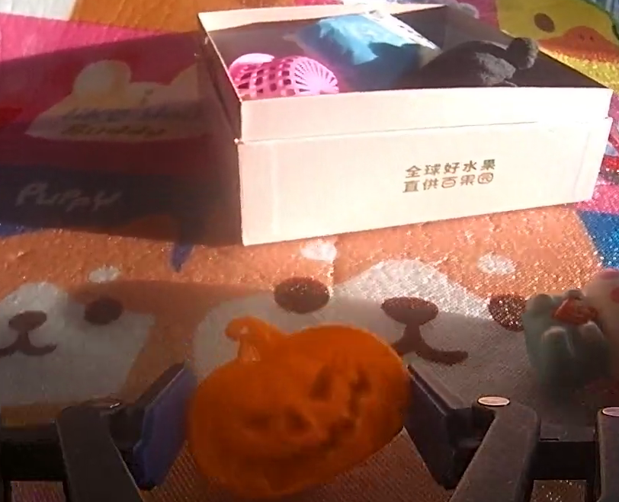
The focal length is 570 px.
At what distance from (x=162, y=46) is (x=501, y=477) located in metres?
0.445

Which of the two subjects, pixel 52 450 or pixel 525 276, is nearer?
pixel 52 450

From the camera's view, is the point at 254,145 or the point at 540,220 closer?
the point at 254,145

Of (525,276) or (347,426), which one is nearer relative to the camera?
(347,426)

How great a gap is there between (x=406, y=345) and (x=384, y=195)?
0.259 feet

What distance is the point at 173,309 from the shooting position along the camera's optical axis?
0.725ft

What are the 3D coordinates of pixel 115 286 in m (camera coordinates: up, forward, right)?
(-0.015, 0.231, -0.082)

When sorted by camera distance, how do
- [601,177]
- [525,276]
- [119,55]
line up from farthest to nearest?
[119,55]
[601,177]
[525,276]

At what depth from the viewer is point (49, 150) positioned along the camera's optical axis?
335 millimetres

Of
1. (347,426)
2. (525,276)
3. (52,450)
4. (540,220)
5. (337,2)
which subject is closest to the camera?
(52,450)

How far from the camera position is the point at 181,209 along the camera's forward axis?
0.283 metres

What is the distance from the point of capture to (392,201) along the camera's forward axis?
0.854 feet

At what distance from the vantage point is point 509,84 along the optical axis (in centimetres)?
27.8

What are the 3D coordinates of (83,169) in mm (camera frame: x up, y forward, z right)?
(48, 317, -133)

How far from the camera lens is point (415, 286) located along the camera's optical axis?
0.237m

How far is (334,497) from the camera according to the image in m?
0.154

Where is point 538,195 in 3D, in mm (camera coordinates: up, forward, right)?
(29, 284, 121)

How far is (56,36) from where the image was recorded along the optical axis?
43.6cm

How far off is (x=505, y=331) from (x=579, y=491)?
0.079 metres

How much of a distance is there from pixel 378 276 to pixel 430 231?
1.76 inches

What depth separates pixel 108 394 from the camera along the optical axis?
183 millimetres

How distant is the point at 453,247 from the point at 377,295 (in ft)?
0.172

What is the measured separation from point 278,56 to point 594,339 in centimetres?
22.8
